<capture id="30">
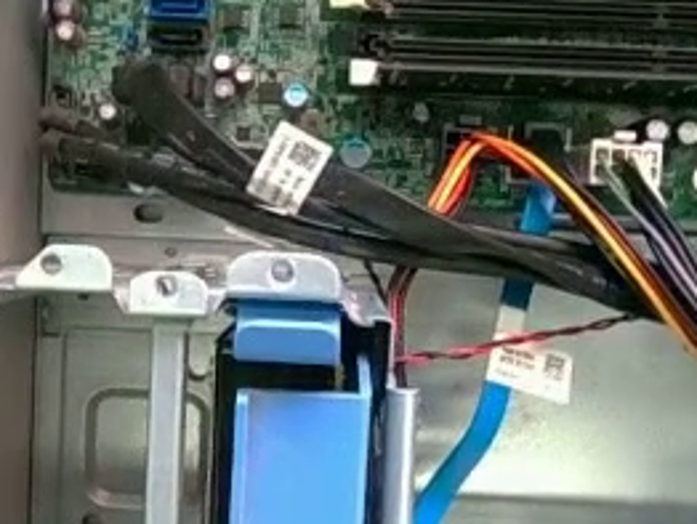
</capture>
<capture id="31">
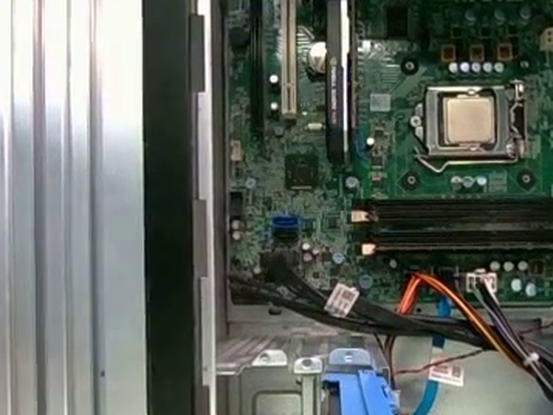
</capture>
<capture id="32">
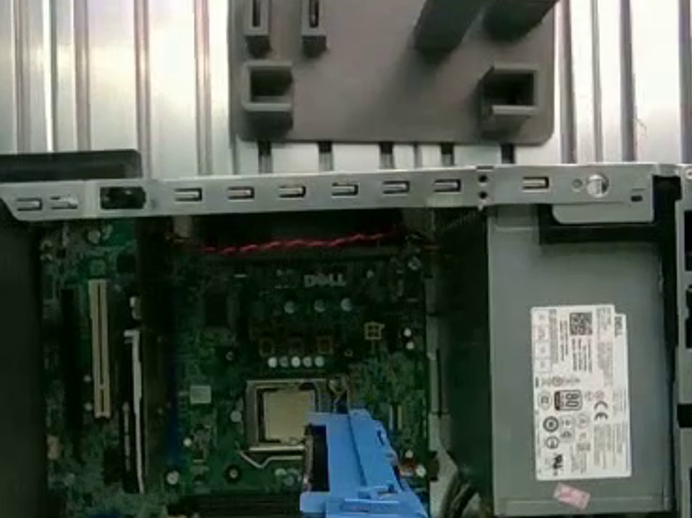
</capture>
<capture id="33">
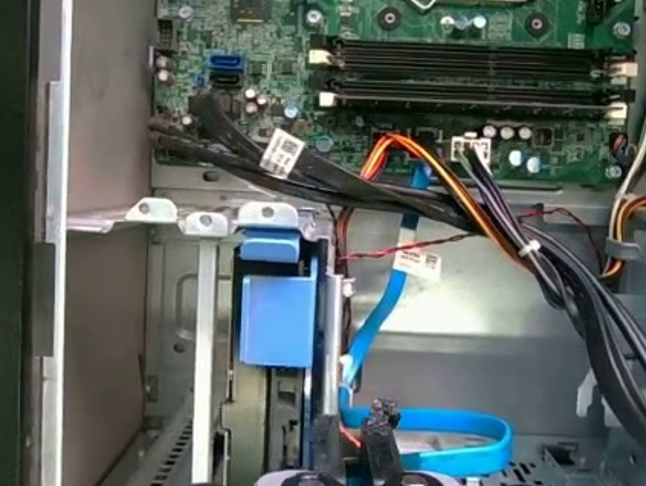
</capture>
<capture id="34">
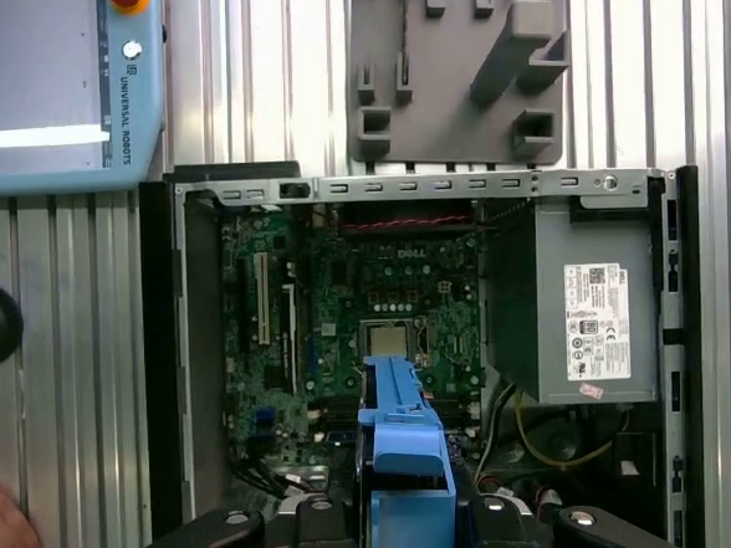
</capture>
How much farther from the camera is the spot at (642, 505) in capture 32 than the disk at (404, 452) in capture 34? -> 0.206 m
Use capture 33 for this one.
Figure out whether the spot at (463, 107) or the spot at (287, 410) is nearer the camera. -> the spot at (287, 410)
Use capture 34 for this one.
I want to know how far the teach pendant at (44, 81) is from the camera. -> 0.454 m
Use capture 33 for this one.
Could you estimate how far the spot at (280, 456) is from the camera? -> 0.187 m
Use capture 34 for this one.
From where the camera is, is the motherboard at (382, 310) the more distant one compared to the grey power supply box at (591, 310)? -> yes
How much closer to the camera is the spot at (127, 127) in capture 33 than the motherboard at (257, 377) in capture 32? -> 0.192 m
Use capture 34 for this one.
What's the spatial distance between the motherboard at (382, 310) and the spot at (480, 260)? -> 0.106 m
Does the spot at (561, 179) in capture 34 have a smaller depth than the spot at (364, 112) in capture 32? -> yes
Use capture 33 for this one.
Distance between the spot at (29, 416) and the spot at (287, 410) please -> 0.073 m
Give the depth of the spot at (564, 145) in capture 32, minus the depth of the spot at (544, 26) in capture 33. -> 0.197 m
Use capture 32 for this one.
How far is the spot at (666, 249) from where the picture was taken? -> 0.332 m
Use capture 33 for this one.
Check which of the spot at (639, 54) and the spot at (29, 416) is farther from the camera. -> the spot at (639, 54)
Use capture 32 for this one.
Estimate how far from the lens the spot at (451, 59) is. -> 0.492 m
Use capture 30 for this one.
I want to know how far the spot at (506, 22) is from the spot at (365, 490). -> 0.165 m
